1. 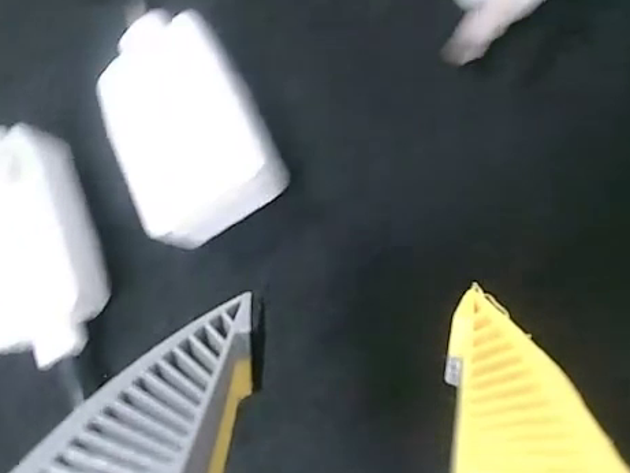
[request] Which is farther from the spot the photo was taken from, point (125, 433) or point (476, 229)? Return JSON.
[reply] {"result": "point (476, 229)"}
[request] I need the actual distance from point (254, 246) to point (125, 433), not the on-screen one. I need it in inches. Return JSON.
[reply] {"result_in": 3.0}
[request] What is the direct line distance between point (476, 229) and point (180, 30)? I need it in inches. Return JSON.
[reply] {"result_in": 3.4}
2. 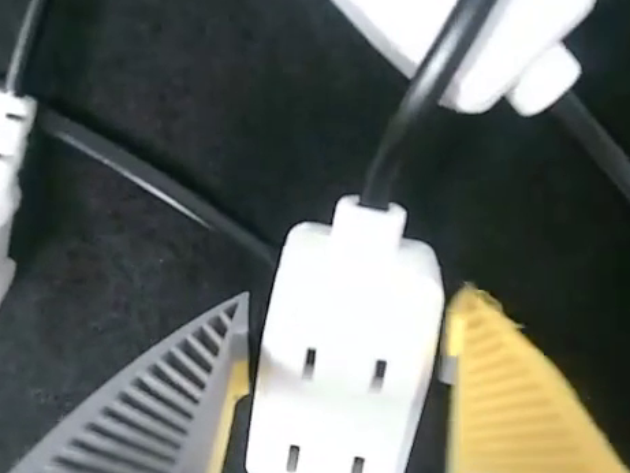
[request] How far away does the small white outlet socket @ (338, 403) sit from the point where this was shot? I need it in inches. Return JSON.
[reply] {"result_in": 4.2}
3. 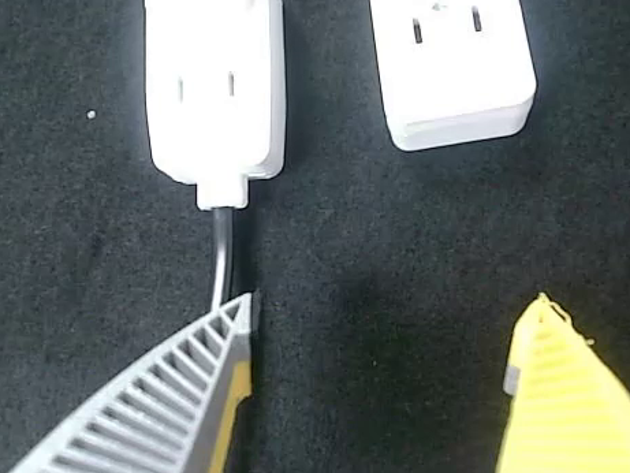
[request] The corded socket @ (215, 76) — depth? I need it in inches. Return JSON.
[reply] {"result_in": 5.3}
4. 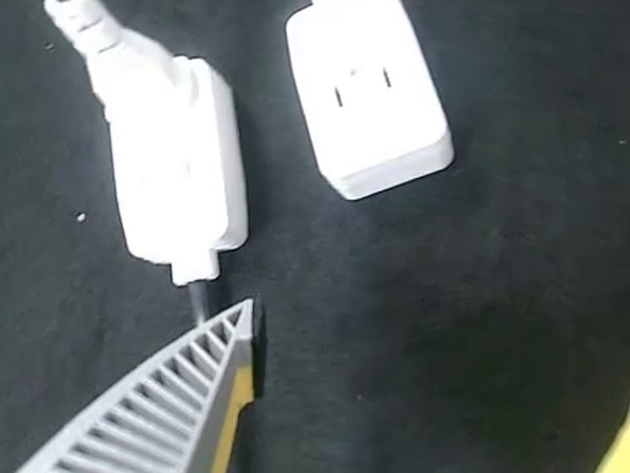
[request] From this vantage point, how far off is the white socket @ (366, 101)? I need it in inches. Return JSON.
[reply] {"result_in": 5.7}
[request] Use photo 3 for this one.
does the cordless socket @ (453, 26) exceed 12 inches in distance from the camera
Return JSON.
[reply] {"result": false}
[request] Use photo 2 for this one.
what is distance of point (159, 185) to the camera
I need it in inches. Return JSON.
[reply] {"result_in": 4.6}
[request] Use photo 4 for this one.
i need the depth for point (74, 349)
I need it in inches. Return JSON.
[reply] {"result_in": 6.9}
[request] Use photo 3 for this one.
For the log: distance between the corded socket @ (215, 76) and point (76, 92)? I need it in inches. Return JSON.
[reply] {"result_in": 1.9}
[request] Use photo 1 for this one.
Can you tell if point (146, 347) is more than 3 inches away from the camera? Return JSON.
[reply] {"result": true}
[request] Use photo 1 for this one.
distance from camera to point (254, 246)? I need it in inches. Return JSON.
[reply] {"result_in": 6.2}
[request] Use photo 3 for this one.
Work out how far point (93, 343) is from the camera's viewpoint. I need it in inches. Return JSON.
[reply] {"result_in": 6.0}
